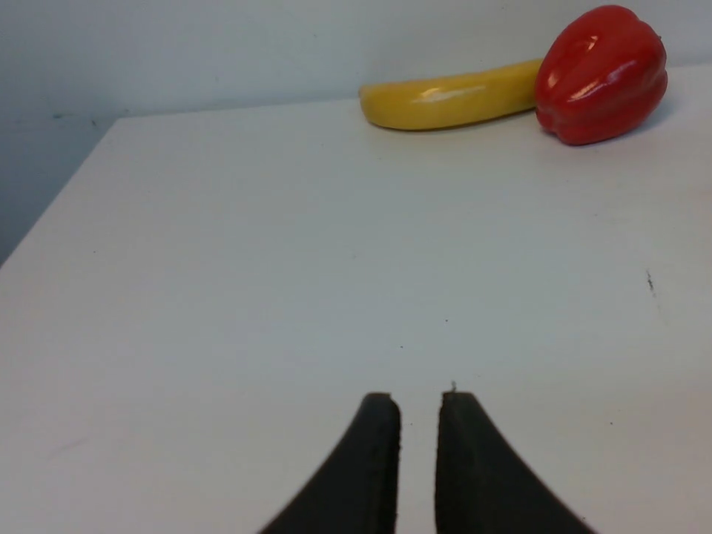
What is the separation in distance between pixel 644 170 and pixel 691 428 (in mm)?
207

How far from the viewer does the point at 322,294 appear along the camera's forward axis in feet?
1.240

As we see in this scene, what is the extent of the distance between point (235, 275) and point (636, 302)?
0.226 metres

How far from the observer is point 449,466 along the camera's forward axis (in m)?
0.095

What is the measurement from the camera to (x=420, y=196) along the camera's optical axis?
442mm

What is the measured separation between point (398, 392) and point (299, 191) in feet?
0.663

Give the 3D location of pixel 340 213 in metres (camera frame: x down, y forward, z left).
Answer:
(-0.035, 0.441, 0.010)

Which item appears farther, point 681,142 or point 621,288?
point 681,142

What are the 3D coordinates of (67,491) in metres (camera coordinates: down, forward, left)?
(0.098, 0.301, 0.125)

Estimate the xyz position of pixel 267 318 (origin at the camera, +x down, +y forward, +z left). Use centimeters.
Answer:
(2.8, 36.9, 4.8)

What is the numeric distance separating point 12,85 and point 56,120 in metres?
0.044

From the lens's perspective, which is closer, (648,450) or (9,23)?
(648,450)

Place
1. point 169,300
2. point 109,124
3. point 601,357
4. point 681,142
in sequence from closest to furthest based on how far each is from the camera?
1. point 601,357
2. point 169,300
3. point 681,142
4. point 109,124

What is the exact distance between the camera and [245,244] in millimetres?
430

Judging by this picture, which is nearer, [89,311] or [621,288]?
[621,288]

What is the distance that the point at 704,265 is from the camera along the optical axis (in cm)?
34.7

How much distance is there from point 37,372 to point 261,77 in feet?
1.047

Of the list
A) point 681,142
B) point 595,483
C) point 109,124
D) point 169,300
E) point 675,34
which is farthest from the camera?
point 109,124

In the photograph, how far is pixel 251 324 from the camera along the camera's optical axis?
1.208ft

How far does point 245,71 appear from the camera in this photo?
1.904 ft

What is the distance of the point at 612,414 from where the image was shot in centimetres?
28.4

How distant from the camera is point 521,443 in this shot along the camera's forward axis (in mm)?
280

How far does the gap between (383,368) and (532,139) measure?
239mm
